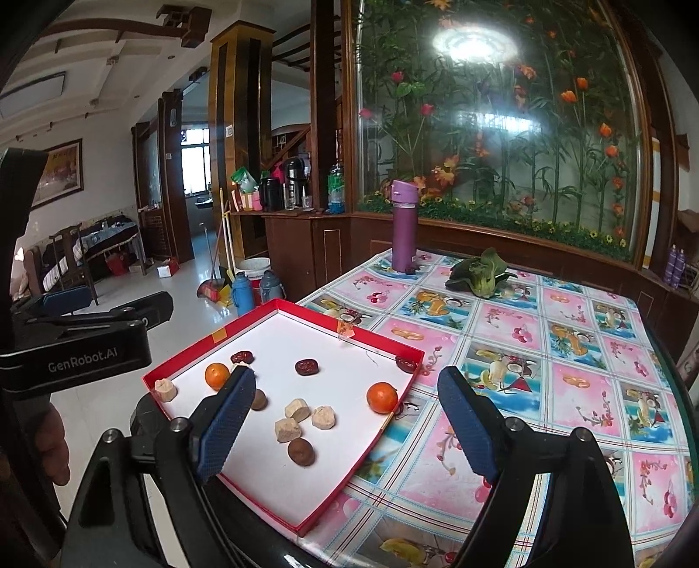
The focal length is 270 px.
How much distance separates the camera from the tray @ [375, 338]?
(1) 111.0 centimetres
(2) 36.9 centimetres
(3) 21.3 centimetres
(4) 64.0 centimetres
(2)
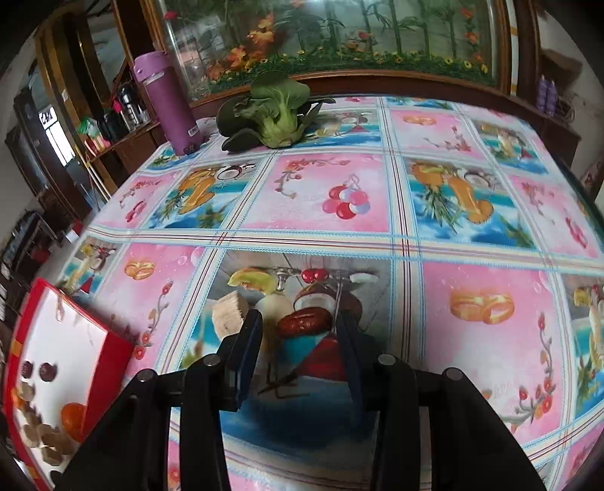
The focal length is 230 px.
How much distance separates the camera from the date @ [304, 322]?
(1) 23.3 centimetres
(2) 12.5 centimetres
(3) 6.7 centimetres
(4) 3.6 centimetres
(2)
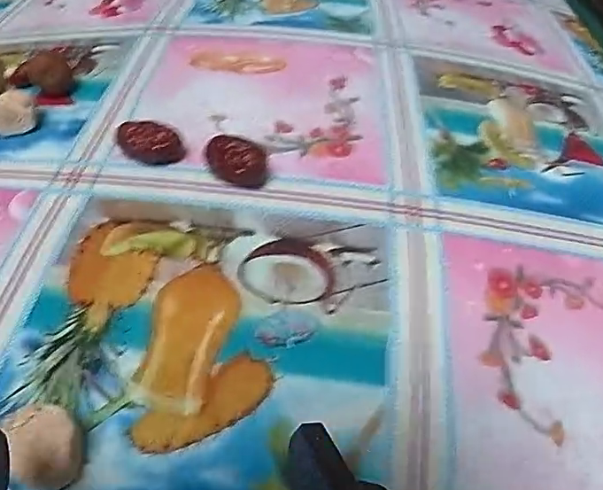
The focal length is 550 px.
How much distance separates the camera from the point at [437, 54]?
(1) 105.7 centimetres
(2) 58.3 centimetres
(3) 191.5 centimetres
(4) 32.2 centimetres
(4)
